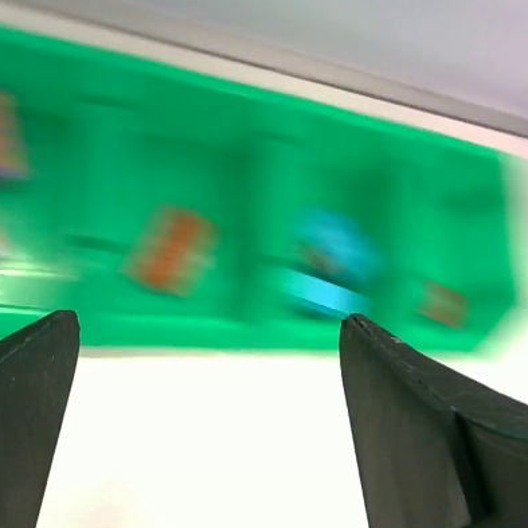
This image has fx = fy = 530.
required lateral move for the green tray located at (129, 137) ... left
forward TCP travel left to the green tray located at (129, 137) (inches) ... 10
